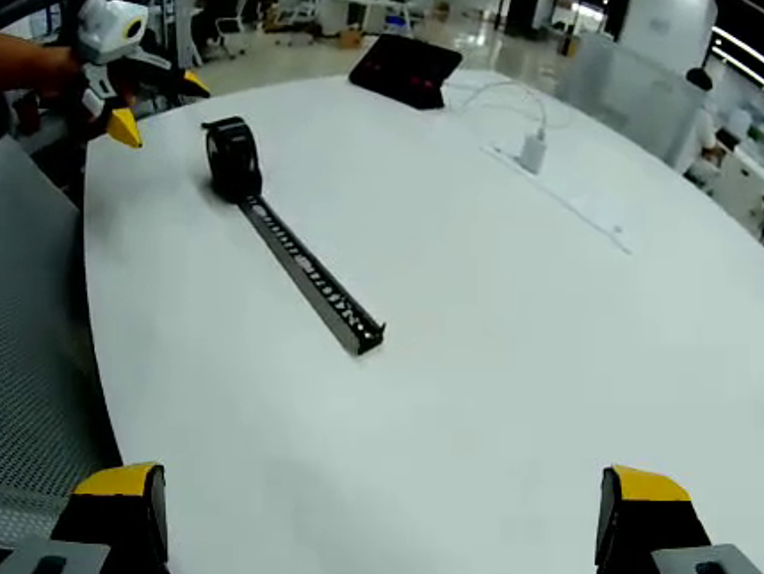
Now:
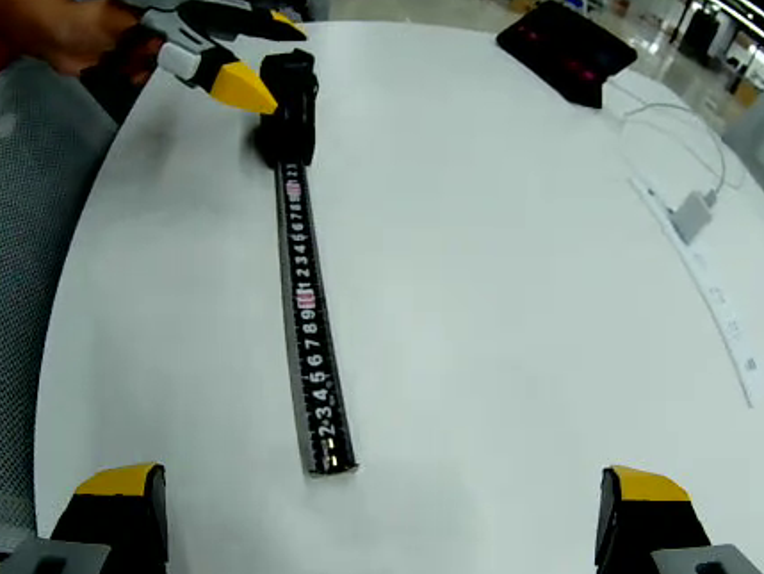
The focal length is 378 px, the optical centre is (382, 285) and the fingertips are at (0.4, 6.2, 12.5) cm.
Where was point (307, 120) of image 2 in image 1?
[253, 163]
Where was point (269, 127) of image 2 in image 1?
[222, 175]
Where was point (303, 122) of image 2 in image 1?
[250, 163]
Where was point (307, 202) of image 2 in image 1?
[273, 215]
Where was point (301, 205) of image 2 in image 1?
[270, 217]
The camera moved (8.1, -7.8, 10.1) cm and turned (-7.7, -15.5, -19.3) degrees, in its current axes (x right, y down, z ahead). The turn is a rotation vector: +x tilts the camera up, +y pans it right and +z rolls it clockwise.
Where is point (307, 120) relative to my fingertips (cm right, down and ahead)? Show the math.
Same point in image 1: (253, 163)
Lens distortion: significant, but it mostly cancels in the depth
Without the rotation = (253, 163) rotated by (7.7, 15.5, 19.3) degrees = (410, 91)
Shift in x = 410 - 307 = 103 px
Pixels from centre = 410 - 382 = 28 px
Depth = (focal length × move right - pixels from centre × move ahead) / shift = (378 × 8.1 - 28 × 10.1) / 103 = (3061.8 - 282.8) / 103 = 2779 / 103 = 27.0 cm
Right of the camera ≈ -5.9 cm
Down from the camera ≈ -12.9 cm
From the fingertips = (right, down, depth) - fingertips = (-5.9, -12.9, 27.0) - (0.4, 6.2, 12.5) = (-6.3, -19.1, 14.5) cm
Between the fingers? no
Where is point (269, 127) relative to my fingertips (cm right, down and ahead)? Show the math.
Same point in image 1: (222, 175)
Lens distortion: significant, but it mostly cancels in the depth
Without the rotation = (222, 175) rotated by (7.7, 15.5, 19.3) degrees = (378, 96)
Shift in x = 378 - 269 = 109 px
Pixels from centre = 378 - 382 = -4 px
Depth = (focal length × move right - pixels from centre × move ahead) / shift = (378 × 8.1 - (-4) × 10.1) / 109 = (3061.8 - (-40.4)) / 109 = 3102.2 / 109 = 28.5 cm
Right of the camera ≈ -9.4 cm
Down from the camera ≈ -13.1 cm
From the fingertips = (right, down, depth) - fingertips = (-9.4, -13.1, 28.5) - (0.4, 6.2, 12.5) = (-9.8, -19.3, 16.0) cm
Between the fingers? no
